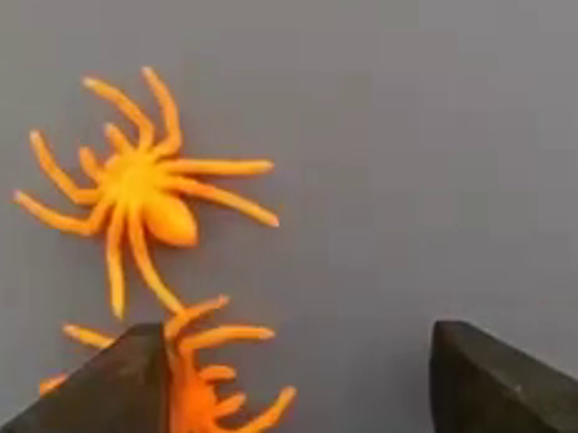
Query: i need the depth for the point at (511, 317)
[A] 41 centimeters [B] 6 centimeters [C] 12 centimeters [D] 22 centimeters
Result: [C]
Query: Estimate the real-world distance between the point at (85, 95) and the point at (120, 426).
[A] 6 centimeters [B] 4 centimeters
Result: [A]
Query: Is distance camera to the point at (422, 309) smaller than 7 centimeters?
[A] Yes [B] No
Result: [B]
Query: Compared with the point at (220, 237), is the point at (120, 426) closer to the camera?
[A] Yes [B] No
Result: [A]
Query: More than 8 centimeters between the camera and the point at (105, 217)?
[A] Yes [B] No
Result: [A]
